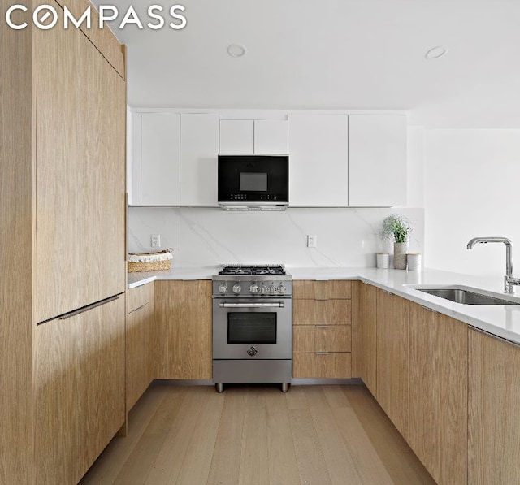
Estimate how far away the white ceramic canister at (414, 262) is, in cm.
333.8
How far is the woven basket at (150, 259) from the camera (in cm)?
321.6
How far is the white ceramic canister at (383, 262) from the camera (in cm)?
349.8
